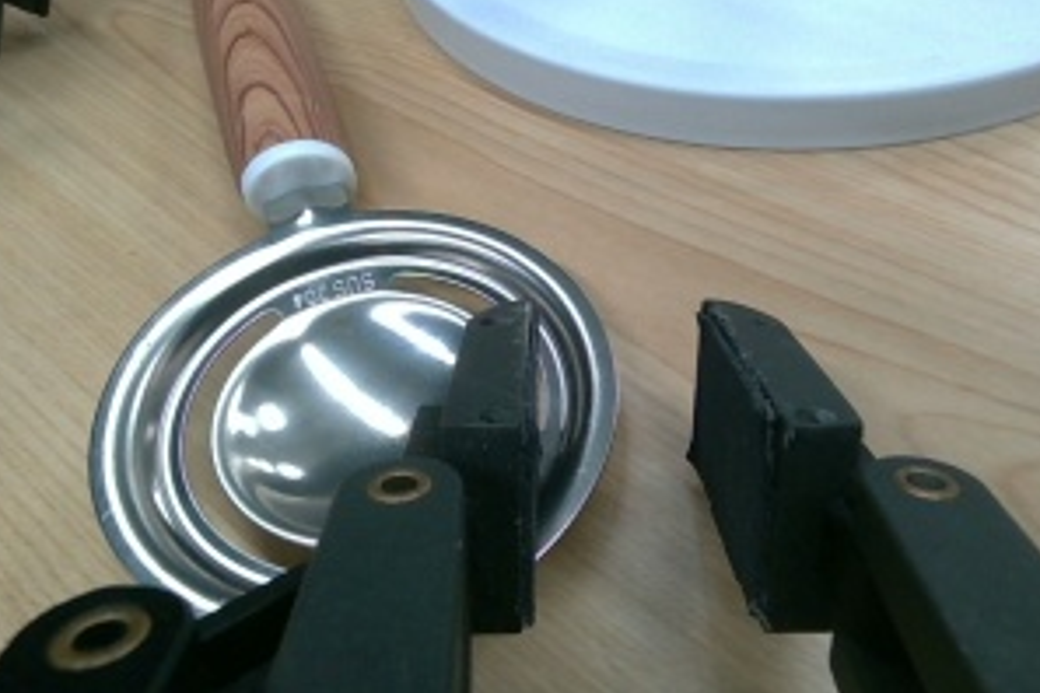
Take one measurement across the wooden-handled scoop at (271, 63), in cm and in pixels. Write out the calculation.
Physical span ≈ 1.9 cm
Endpoints: (213, 82), (310, 52)
Span in pixels = √((310 − 213)² + (82 − 52)²) = 102 px
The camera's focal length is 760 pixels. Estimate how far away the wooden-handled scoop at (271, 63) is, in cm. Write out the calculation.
Distance from the camera = focal length × physical span / span in pixels = 760 × 1.9 / 102 = 14.2 cm
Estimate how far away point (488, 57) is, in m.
0.160
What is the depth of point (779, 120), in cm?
14.1
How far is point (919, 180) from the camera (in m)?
0.138
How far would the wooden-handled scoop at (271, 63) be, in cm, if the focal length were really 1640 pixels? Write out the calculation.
Distance from the camera = focal length × physical span / span in pixels = 1640 × 1.9 / 102 = 30.5 cm
